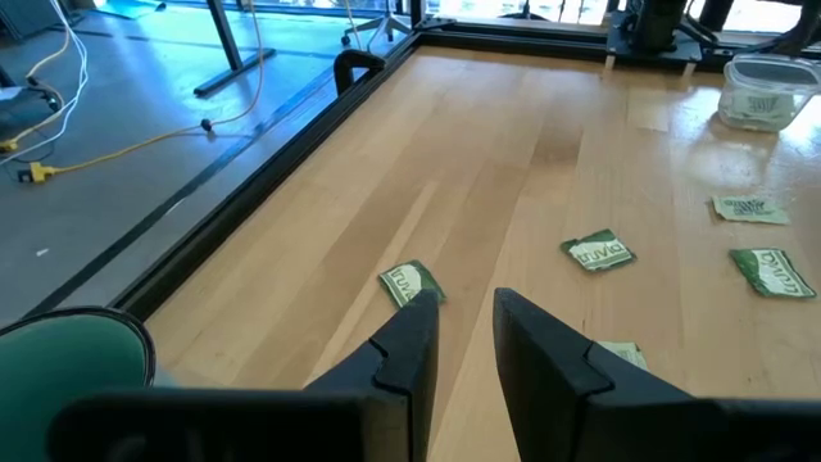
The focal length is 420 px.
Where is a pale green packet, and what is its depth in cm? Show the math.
Pixel: (408, 277)
Endpoints: (394, 299), (430, 274)
Apparent span = sqrt((430 - 394)^2 + (299 - 274)^2) = 44 px
Real span: about 3.6 cm
Depth = focal length * real span / apparent span = 420 * 3.6 / 44 = 34.4 cm
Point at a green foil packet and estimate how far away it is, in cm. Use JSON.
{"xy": [599, 252], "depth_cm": 34.5}
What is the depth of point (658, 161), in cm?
44.2
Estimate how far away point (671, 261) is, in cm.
33.7
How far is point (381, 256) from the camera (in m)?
0.36
